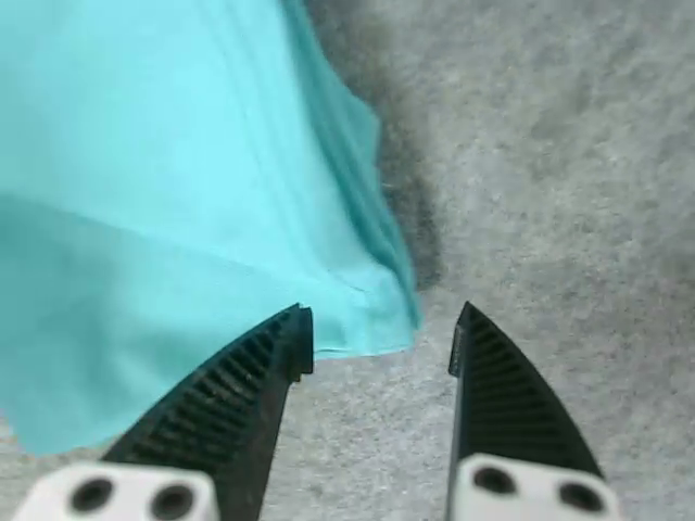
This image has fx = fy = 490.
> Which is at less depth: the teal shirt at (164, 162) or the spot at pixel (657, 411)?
The teal shirt at (164, 162).
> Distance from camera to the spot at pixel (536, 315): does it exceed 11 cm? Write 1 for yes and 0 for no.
1
